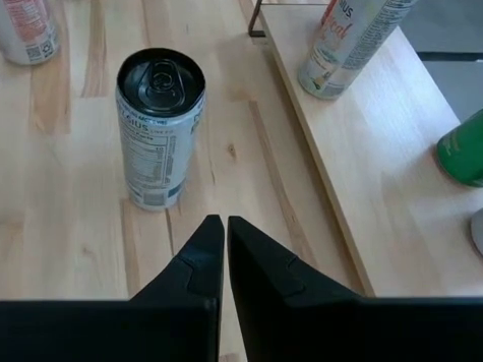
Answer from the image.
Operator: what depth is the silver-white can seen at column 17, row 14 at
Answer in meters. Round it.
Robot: 0.33 meters
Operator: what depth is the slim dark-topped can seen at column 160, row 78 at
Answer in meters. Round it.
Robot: 0.20 meters
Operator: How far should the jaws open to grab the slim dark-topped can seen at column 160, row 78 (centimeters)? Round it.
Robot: 5 centimeters
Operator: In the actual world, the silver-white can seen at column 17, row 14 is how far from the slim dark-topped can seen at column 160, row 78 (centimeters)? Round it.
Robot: 22 centimeters
